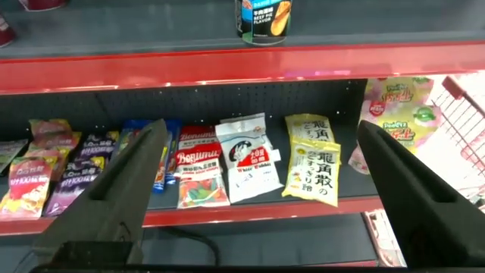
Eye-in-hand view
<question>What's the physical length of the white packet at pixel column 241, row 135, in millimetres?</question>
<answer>Somewhere around 207mm.</answer>
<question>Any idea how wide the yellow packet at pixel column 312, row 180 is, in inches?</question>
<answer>4.9in, roughly.</answer>
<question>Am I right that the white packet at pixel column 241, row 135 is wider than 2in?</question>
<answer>yes</answer>
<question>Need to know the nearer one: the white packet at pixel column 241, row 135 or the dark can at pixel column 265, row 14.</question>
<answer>The nearer one is the dark can.</answer>
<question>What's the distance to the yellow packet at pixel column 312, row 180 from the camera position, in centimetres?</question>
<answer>Close to 62.5cm.</answer>
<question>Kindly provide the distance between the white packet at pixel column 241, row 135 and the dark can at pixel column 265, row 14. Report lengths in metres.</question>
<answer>Looks like 0.434m.</answer>
